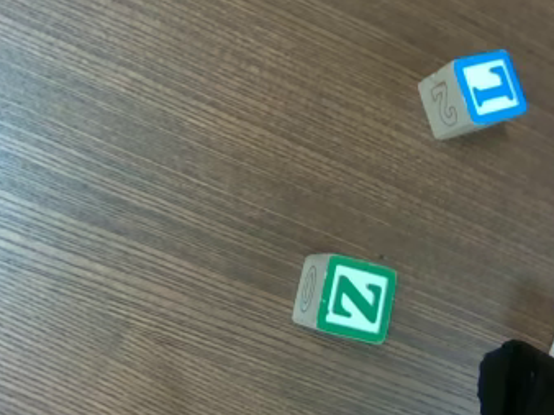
**Would the green-faced cube go between two walls 20 millimetres apart?
A. Yes
B. No**
B. No

**From where this photo was taken, how far away is the green-faced cube?
A. 101 millimetres
B. 208 millimetres**
B. 208 millimetres

